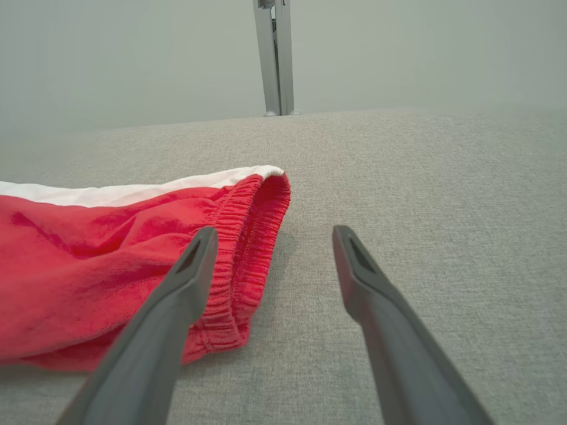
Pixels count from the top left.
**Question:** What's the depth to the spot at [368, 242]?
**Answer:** I'd estimate 21.1 cm.

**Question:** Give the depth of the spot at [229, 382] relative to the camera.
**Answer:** It's about 15.1 cm away.

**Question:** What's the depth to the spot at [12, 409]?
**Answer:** About 14.5 cm.

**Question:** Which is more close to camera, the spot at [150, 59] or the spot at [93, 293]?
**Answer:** The spot at [93, 293] is closer.

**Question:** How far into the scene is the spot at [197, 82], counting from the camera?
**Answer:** Roughly 71.1 cm from the viewpoint.

